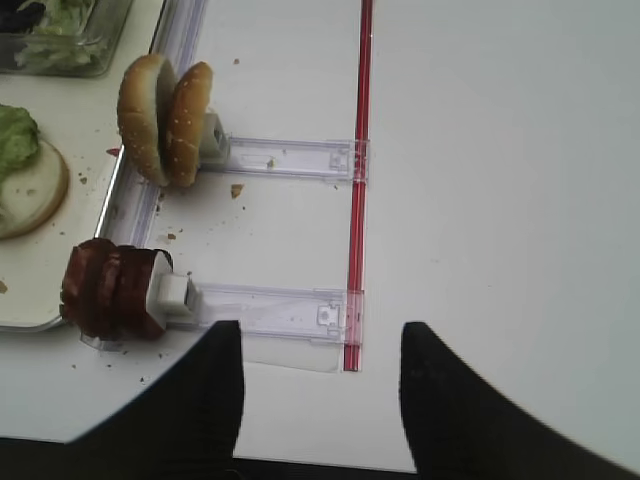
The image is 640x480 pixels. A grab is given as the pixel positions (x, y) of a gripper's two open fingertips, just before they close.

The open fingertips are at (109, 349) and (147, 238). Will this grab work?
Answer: Yes

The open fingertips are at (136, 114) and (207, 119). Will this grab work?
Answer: No

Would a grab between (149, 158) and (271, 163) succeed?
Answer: No

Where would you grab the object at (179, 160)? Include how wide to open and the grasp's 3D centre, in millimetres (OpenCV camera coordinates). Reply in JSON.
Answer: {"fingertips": [[113, 101], [234, 120]], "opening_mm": 87, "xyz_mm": [-104, -79, 341]}

